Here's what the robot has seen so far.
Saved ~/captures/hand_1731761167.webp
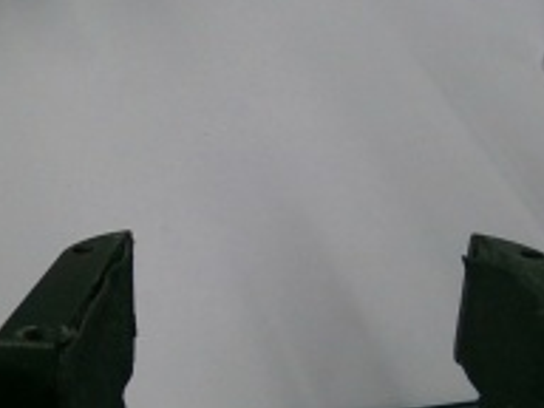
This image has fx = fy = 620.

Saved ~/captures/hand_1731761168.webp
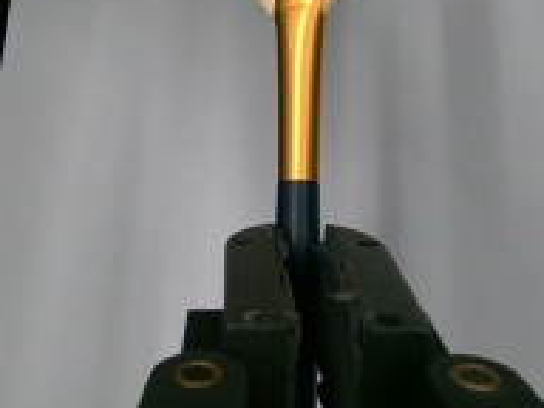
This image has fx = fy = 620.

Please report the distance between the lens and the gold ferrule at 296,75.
9.1 centimetres.
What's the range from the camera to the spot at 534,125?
24.6 centimetres.
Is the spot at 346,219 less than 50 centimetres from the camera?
Yes.
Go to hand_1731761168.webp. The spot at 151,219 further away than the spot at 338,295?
Yes.
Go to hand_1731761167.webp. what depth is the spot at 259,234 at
20.7 centimetres.
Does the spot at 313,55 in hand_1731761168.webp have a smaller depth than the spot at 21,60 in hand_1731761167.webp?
Yes.
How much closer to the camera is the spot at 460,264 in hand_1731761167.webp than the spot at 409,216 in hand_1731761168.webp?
3.4 centimetres.
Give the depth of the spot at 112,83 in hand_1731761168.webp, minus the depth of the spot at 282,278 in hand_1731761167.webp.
4.0 centimetres.
